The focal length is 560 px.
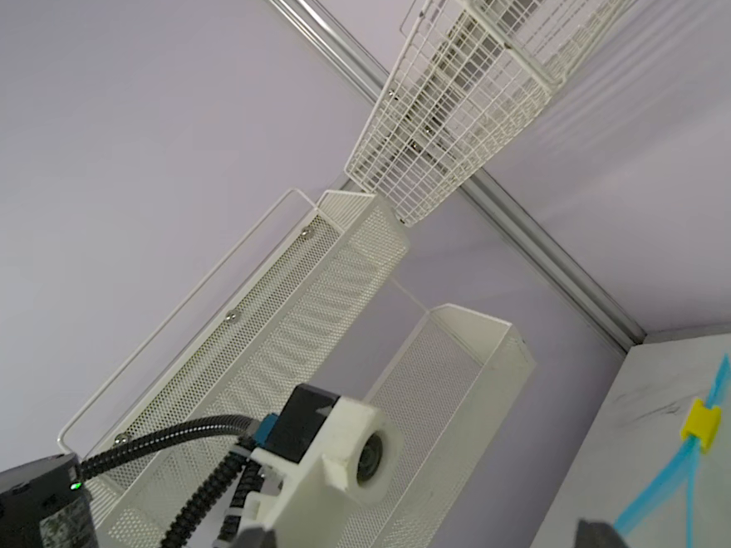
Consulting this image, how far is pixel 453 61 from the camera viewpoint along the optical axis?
21.14 inches

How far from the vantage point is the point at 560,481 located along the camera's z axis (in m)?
0.67

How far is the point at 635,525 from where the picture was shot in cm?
49.2

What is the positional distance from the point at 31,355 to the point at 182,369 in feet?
0.45

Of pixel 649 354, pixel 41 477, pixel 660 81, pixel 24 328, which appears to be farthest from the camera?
pixel 649 354

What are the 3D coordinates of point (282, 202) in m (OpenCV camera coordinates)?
(-0.090, -0.078, 0.640)

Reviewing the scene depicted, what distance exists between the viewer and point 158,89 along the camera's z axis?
642 millimetres

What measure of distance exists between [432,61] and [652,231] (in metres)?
0.28

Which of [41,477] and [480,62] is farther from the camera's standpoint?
[480,62]

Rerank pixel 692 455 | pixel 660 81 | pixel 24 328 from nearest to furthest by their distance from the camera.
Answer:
pixel 660 81 → pixel 692 455 → pixel 24 328

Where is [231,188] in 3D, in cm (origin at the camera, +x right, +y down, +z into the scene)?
(-14.6, -9.1, 63.8)

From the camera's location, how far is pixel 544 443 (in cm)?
67.1

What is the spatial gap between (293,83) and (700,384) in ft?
1.79

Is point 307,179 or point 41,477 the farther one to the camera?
point 307,179

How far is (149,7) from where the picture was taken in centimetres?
65.6

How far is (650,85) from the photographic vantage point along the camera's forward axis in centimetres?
44.0

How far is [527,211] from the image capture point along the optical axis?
694 millimetres

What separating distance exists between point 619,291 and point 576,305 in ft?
0.19

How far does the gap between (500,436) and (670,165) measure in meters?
0.35

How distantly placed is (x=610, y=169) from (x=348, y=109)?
32.0 cm

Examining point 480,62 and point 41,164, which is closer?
point 480,62

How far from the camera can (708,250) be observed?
52.7 cm

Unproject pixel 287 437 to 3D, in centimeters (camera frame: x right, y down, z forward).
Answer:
(-3.0, 6.1, 23.6)
